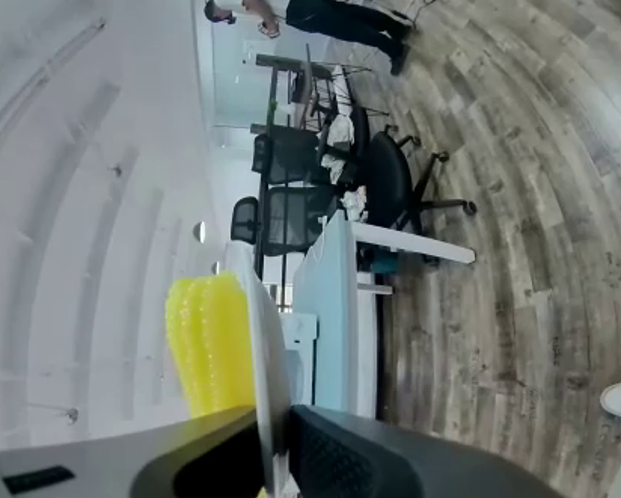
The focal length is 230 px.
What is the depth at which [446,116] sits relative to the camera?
51.11 inches

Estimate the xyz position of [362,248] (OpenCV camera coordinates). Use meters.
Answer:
(0.365, -0.010, 1.613)

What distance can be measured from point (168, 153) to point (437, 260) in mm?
5257

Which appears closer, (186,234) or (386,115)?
(386,115)

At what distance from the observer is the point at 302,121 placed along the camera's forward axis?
219.6cm

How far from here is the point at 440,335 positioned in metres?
1.151

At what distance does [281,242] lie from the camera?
4.726 feet

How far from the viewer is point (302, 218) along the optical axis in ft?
4.872

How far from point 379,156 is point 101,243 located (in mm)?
4244

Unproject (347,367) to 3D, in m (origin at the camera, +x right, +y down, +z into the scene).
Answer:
(0.118, 0.349, 0.622)

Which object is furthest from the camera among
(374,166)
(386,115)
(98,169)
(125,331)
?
(125,331)

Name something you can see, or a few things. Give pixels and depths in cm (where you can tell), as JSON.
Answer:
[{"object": "plate", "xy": [260, 344]}, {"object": "corn", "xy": [208, 344], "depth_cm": 8.8}]

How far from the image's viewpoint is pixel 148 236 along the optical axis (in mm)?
4501

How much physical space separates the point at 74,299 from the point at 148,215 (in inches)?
105.42

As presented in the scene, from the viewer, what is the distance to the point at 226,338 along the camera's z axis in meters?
0.090

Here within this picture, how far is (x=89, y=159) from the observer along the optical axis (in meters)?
2.528

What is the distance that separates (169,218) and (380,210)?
596.9 centimetres

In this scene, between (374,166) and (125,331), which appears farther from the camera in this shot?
(125,331)
